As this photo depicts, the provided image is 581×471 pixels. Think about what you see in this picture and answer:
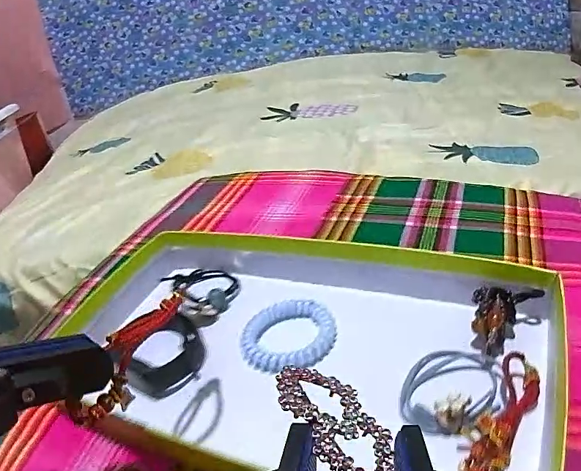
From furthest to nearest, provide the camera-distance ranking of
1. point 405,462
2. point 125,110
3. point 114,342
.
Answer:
point 125,110
point 114,342
point 405,462

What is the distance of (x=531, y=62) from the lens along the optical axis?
1.204 metres

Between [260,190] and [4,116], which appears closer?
[260,190]

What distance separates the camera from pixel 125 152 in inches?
37.18

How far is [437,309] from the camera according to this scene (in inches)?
10.08

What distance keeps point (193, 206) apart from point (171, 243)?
0.107 meters

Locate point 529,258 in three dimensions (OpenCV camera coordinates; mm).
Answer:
(166, 11, 285)

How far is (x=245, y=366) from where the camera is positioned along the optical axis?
24.4cm

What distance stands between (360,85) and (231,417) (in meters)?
1.045

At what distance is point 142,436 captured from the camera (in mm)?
190

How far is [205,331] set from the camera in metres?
0.276

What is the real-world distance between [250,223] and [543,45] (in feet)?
4.717

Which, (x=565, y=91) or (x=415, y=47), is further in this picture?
(x=415, y=47)

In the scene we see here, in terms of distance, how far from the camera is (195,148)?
2.805ft

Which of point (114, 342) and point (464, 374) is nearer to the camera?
point (114, 342)

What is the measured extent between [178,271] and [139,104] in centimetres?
112.1

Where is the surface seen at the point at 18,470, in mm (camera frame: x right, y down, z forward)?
(-167, 126, 204)

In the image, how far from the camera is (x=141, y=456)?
0.203m

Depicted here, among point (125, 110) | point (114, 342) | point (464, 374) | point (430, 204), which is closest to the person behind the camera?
point (114, 342)

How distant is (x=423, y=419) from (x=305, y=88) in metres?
1.057

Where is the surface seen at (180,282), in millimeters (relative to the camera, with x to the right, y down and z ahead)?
(-80, 32, 321)

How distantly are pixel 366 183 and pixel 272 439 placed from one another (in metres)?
0.275

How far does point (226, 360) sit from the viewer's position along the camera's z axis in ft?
0.823
